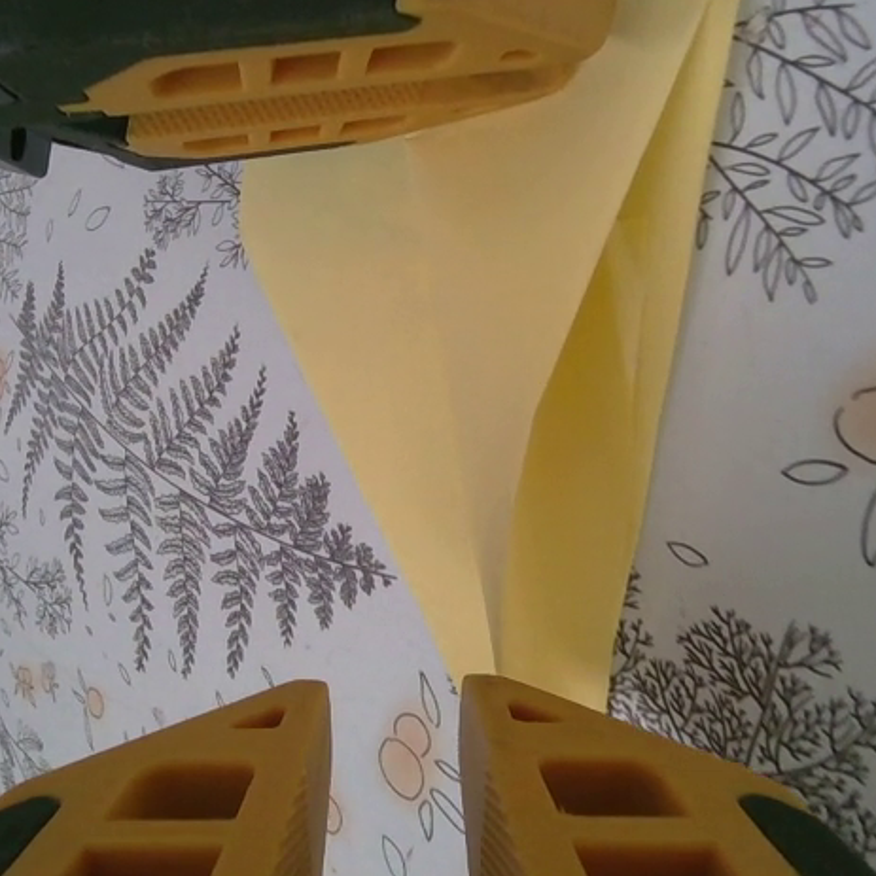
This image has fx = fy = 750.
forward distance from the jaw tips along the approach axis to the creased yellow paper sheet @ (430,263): 6 cm
